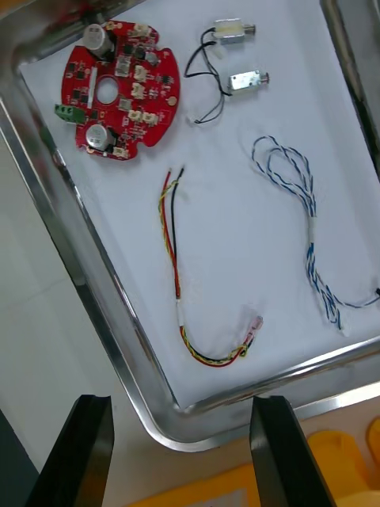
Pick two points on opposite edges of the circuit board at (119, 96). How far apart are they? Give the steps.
Real size ≈ 9.0 cm
Edge pixels: (114, 158), (126, 23)
Apparent size = √((126 - 114)² + (158 - 23)²) = 136 px
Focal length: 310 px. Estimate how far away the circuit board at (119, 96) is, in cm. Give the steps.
Depth = focal length × real size / apparent size = 310 × 9.0 / 136 = 20.5 cm
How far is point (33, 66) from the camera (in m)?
0.227
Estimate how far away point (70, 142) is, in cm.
23.5
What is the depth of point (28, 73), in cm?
22.8
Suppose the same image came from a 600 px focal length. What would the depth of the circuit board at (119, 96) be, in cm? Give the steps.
Depth = focal length × real size / apparent size = 600 × 9.0 / 136 = 39.7 cm
